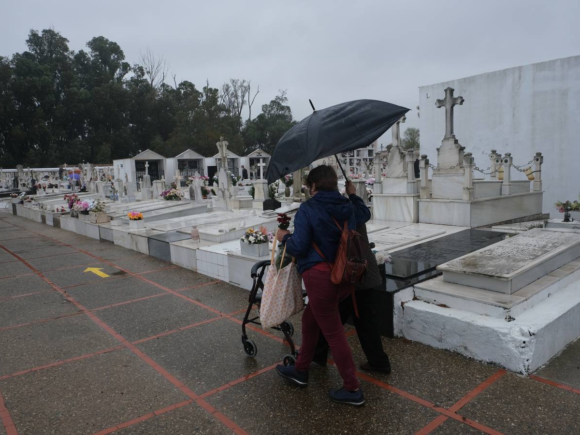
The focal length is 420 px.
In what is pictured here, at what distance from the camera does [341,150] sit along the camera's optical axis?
3.22m

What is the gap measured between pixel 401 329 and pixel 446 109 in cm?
657

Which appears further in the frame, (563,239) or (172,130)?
(172,130)

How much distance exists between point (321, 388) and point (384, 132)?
2143 mm

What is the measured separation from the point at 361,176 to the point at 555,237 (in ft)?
65.8

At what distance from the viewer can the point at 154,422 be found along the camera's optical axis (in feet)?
10.1

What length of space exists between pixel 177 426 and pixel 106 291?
429cm

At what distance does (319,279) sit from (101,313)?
3.90m

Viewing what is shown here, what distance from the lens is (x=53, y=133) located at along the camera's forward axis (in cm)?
4664

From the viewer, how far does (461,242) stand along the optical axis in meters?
6.63

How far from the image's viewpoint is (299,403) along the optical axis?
3179mm

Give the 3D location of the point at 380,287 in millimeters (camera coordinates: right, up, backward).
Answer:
(947, -733, -4392)

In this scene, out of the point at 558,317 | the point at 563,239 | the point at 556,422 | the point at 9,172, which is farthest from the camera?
the point at 9,172

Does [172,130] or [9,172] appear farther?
[172,130]

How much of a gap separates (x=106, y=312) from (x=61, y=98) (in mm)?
50807

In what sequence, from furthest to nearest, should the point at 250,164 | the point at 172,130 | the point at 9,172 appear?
the point at 172,130 > the point at 250,164 > the point at 9,172

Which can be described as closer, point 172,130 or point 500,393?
point 500,393

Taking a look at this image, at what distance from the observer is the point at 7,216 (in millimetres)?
20752

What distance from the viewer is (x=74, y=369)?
4034 millimetres

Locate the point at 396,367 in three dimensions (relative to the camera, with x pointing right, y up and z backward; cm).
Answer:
(93, -131, -366)

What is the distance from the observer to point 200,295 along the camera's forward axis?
20.6 ft

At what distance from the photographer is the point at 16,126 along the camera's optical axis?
144 feet

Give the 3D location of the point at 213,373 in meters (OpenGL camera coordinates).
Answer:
(-0.67, -1.38, -3.77)
